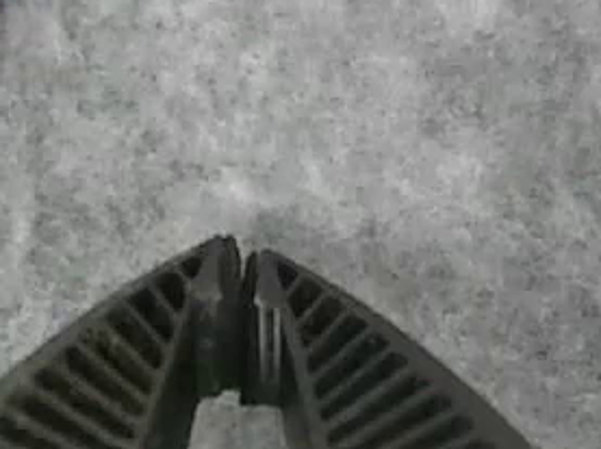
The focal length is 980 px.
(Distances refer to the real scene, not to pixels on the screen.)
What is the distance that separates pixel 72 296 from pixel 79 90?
0.092 ft

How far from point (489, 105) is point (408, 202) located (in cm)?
1.9

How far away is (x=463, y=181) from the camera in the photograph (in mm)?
143

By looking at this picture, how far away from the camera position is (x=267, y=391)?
0.389 feet

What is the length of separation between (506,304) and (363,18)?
0.047 metres

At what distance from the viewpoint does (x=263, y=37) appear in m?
0.138

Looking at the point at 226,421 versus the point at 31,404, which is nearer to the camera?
the point at 31,404

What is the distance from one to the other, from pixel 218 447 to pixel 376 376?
0.126 feet

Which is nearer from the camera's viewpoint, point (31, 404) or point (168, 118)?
point (31, 404)

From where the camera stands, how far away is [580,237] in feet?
0.479

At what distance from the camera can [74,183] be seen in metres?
0.134

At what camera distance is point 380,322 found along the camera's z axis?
0.113 meters

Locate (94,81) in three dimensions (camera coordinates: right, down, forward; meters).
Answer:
(-0.029, -0.020, 0.134)

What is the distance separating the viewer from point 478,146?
0.470ft

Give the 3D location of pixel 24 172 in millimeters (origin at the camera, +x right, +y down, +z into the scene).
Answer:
(-37, -7, 133)

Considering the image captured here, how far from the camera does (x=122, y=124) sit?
135 millimetres

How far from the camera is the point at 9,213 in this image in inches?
5.24

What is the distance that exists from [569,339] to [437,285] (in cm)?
2.2

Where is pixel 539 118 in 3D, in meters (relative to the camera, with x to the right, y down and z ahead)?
(0.036, -0.016, 0.145)

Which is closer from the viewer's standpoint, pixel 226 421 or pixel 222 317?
pixel 222 317

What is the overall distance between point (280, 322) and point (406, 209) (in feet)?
0.116
